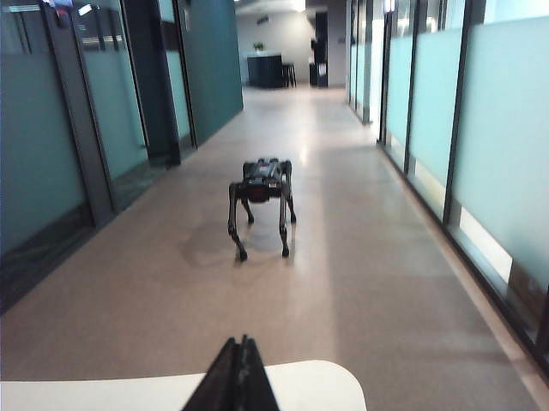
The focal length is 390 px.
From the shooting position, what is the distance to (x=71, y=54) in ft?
7.588

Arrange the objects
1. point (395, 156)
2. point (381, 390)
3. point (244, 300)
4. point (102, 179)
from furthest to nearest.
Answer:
point (395, 156)
point (102, 179)
point (244, 300)
point (381, 390)

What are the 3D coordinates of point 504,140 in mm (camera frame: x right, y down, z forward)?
(919, -259, 1600)

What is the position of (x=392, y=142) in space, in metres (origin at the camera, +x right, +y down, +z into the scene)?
(1.128, -0.617, 3.900)

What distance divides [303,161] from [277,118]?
221.9 cm

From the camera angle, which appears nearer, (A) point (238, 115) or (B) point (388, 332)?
(B) point (388, 332)

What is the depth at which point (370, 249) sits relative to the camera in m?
2.211

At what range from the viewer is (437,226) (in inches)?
95.92

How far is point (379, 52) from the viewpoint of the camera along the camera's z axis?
4470 millimetres

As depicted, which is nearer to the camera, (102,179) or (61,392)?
(61,392)

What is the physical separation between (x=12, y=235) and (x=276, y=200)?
1.687m

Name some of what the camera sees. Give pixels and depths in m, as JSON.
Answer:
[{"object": "robot dog", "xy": [262, 200], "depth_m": 2.067}]

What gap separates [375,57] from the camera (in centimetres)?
471.0

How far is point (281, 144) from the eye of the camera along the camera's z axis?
470.8 cm

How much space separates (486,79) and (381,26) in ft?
9.937

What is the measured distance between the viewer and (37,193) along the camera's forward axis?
6.749 ft

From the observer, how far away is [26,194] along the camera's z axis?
1.981 m

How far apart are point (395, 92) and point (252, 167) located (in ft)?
6.043
